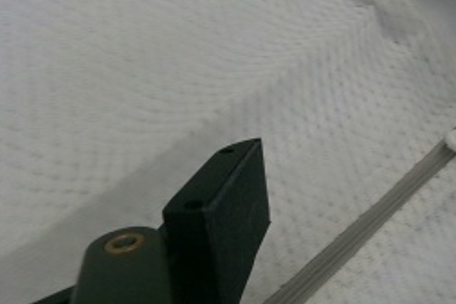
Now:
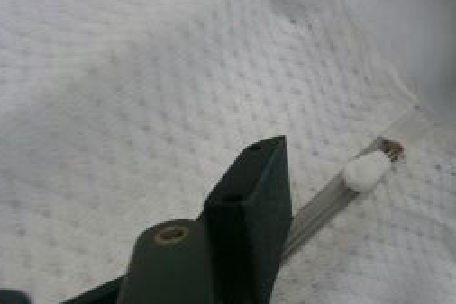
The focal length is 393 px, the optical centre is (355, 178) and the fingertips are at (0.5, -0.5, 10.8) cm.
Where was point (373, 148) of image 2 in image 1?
out of view
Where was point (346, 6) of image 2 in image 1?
[435, 29]
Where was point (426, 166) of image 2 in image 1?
out of view
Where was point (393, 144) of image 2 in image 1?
out of view
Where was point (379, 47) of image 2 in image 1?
out of view
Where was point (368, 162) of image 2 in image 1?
out of view
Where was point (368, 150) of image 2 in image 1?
out of view
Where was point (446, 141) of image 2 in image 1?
out of view
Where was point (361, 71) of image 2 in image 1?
[447, 75]
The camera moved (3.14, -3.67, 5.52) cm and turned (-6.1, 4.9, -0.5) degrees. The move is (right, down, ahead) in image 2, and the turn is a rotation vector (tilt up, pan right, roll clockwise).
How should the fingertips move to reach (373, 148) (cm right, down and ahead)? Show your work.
Match in image 1: out of view, so can't triangulate
Estimated depth ≈ 14.5 cm
Right of the camera = (x − centre x) × depth / focal length = (373 − 355) × 14.5 / 393 = 0.7 cm
Down from the camera = (y − centre y) × depth / focal length = (148 − 178) × 14.5 / 393 = -1.1 cm
Offset = (right, down, depth) − fingertips = (0.7, -1.1, 14.5) − (0.5, -0.5, 10.8) = (0.2, -0.6, 3.7) cm
Between the fingers? no
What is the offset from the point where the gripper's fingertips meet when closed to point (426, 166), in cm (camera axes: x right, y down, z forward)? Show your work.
Match in image 1: out of view, so can't triangulate
Estimated depth ≈ 14.8 cm
Right of the camera = (x − centre x) × depth / focal length = (426 − 355) × 14.8 / 393 = 2.7 cm
Down from the camera = (y − centre y) × depth / focal length = (166 − 178) × 14.8 / 393 = -0.5 cm
Offset = (right, down, depth) − fingertips = (2.7, -0.5, 14.8) − (0.5, -0.5, 10.8) = (2.2, 0.0, 4.0) cm
Between the fingers? no
